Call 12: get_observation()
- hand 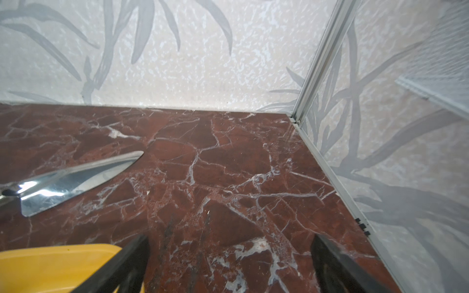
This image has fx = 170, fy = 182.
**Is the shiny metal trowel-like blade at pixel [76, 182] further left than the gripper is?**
Yes.

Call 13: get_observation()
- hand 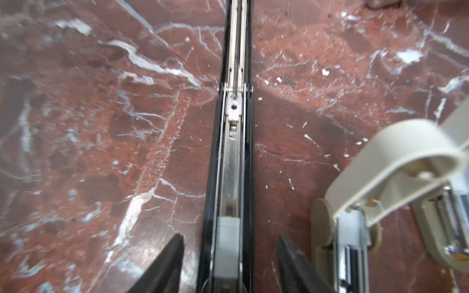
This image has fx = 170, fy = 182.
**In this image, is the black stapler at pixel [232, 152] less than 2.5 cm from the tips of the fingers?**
No.

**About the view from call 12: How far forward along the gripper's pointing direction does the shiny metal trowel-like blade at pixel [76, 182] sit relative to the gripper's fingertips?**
14.0 cm.

